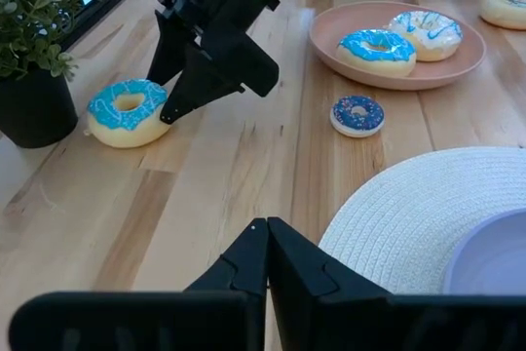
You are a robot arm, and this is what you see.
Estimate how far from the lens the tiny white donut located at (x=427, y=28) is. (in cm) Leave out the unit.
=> 35.2
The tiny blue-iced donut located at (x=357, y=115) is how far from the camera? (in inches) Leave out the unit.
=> 11.4
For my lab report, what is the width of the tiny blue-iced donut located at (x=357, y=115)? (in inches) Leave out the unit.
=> 1.9
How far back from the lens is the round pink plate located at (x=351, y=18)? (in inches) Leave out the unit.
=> 16.5
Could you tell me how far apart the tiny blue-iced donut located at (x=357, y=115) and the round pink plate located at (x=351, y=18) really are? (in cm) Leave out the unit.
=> 20.7
